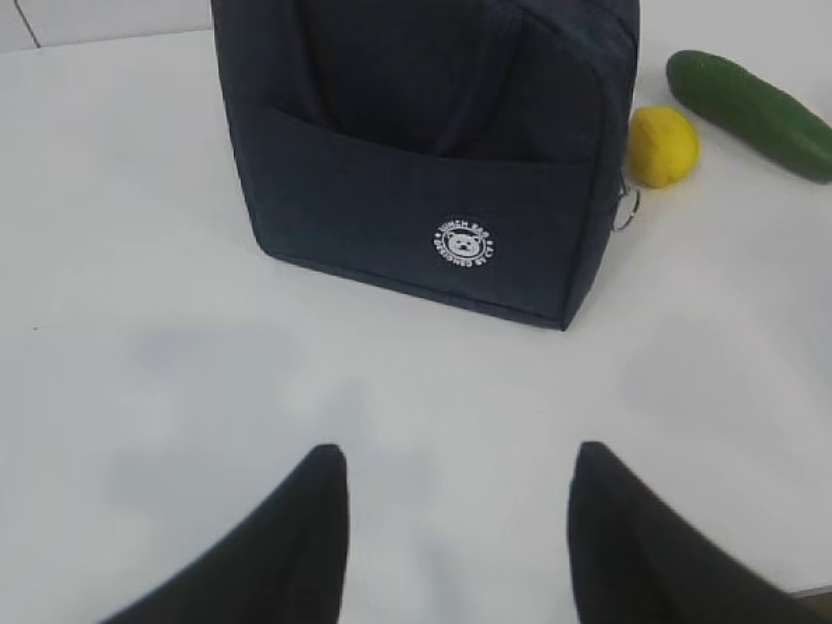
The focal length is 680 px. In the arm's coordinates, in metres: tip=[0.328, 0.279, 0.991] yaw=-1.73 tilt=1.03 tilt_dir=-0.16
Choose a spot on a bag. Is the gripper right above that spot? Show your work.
Bag: pixel (427, 146)
Spot straight below the gripper: below the picture
Offset right in the picture ≈ -0.014 m
Offset up in the picture ≈ 0.234 m
Picture right, in the arm's axes = (cos(yaw), sin(yaw)) = (cos(-1.73), sin(-1.73)) = (-0.159, -0.987)
Picture up, in the arm's axes = (-sin(yaw), cos(yaw)) = (0.987, -0.159)
Move = offset right × picture right + offset up × picture up = -0.014 × (-0.159, -0.987) + 0.234 × (0.987, -0.159) = (0.233, -0.023) m
Goal = tip + move = (0.328, 0.279) + (0.233, -0.023) = (0.561, 0.256) m
Distance to move = √(0.233² + (-0.023)²) = 0.234 m
Lined up (within 0.02 m)? 0.234 ≥ 0.02, so no
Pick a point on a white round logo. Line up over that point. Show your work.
White round logo: pixel (465, 244)
Spot straight below the gripper: below the picture
Offset right in the picture ≈ 0.007 m
Offset up in the picture ≈ 0.222 m
Picture right, in the arm's axes = (cos(yaw), sin(yaw)) = (cos(-1.73), sin(-1.73)) = (-0.159, -0.987)
Picture up, in the arm's axes = (-sin(yaw), cos(yaw)) = (0.987, -0.159)
Move = offset right × picture right + offset up × picture up = 0.007 × (-0.159, -0.987) + 0.222 × (0.987, -0.159) = (0.218, -0.042) m
Goal = tip + move = (0.328, 0.279) + (0.218, -0.042) = (0.546, 0.237) m
Distance to move = √(0.218² + (-0.042)²) = 0.222 m
Lined up to begin with (within 0.02 m)? 0.222 ≥ 0.02, so no
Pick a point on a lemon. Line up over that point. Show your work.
Lemon: pixel (662, 145)
Spot straight below the gripper: below the picture
Offset right in the picture ≈ 0.147 m
Offset up in the picture ≈ 0.344 m
Picture right, in the arm's axes = (cos(yaw), sin(yaw)) = (cos(-1.73), sin(-1.73)) = (-0.159, -0.987)
Picture up, in the arm's axes = (-sin(yaw), cos(yaw)) = (0.987, -0.159)
Move = offset right × picture right + offset up × picture up = 0.147 × (-0.159, -0.987) + 0.344 × (0.987, -0.159) = (0.316, -0.200) m
Goal = tip + move = (0.328, 0.279) + (0.316, -0.200) = (0.644, 0.079) m
Distance to move = √(0.316² + (-0.200)²) = 0.374 m
Lined up to begin with (within 0.02 m)? 0.374 ≥ 0.02, so no
